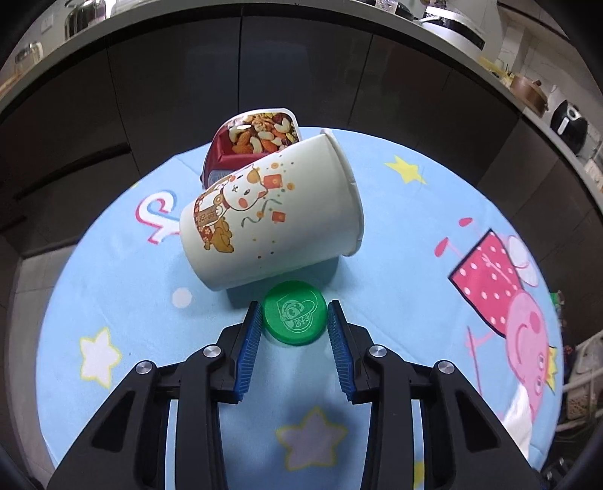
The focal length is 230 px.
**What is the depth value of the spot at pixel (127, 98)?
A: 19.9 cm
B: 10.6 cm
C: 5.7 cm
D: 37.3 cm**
D

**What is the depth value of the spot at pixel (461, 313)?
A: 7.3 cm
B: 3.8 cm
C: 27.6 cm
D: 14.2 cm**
D

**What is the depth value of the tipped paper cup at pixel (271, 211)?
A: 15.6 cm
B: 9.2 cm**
B

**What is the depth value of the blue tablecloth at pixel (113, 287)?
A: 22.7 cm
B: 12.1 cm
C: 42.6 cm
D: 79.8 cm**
B

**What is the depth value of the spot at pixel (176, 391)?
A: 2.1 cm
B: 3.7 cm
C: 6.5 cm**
C

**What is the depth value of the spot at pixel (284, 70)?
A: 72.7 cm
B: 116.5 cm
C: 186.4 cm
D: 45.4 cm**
D

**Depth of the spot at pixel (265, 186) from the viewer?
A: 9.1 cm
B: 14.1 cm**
A

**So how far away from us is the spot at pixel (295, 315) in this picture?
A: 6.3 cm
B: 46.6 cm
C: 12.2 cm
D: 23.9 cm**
C

